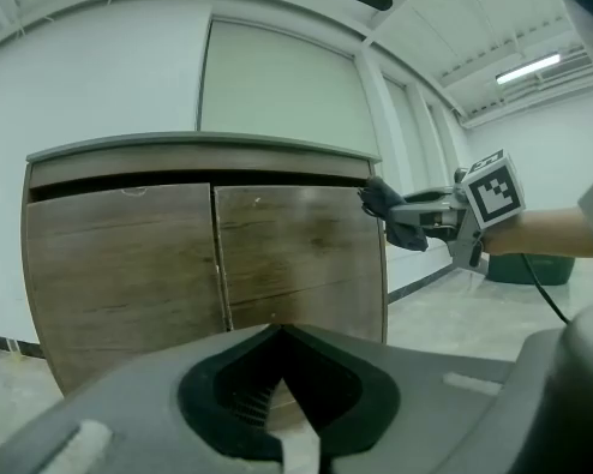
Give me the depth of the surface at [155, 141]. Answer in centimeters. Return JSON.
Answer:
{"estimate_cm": 21.6}
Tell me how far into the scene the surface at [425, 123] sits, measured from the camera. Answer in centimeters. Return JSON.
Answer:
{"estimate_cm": 177.4}
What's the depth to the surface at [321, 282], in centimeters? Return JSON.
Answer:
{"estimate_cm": 34.7}
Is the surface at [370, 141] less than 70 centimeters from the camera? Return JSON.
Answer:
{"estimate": false}
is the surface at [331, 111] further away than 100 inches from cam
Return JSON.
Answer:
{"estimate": false}
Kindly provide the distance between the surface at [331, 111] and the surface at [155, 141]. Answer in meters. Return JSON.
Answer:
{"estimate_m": 1.455}
